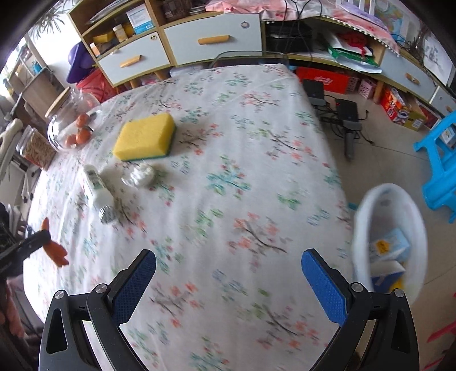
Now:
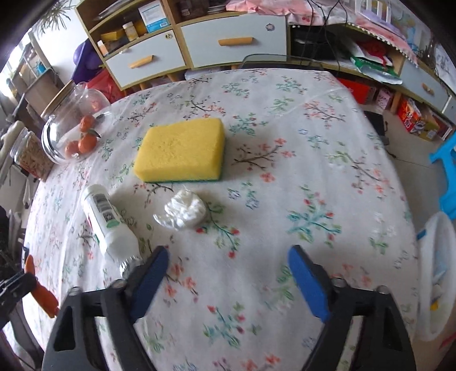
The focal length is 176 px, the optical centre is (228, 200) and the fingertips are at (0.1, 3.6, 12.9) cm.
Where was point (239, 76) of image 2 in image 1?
[199, 76]
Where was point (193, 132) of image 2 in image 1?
[150, 125]
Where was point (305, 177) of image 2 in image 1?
[226, 149]
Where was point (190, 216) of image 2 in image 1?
[141, 177]
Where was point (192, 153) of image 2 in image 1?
[147, 138]
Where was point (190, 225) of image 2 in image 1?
[143, 184]
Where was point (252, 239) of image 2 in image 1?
[182, 193]
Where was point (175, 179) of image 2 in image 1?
[140, 157]
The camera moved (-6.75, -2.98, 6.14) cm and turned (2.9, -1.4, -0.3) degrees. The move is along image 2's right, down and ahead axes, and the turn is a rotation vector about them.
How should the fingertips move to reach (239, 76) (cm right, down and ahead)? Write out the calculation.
In image 1: (199, 76)
Lens distortion: too large to triangulate
Estimated depth ~ 23.7 cm
Right of the camera ~ 1.7 cm
Down from the camera ~ -20.6 cm
From the fingertips = (right, down, depth) - fingertips = (1.7, -20.6, 23.7) - (0.1, 3.6, 12.9) = (1.6, -24.2, 10.8) cm
Between the fingers? no
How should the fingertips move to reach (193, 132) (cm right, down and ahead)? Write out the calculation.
In image 1: (150, 125)
Lens distortion: too large to triangulate
Estimated depth ~ 15.3 cm
Right of the camera ~ -3.3 cm
Down from the camera ~ -6.3 cm
From the fingertips = (right, down, depth) - fingertips = (-3.3, -6.3, 15.3) - (0.1, 3.6, 12.9) = (-3.4, -9.9, 2.4) cm
Between the fingers? no
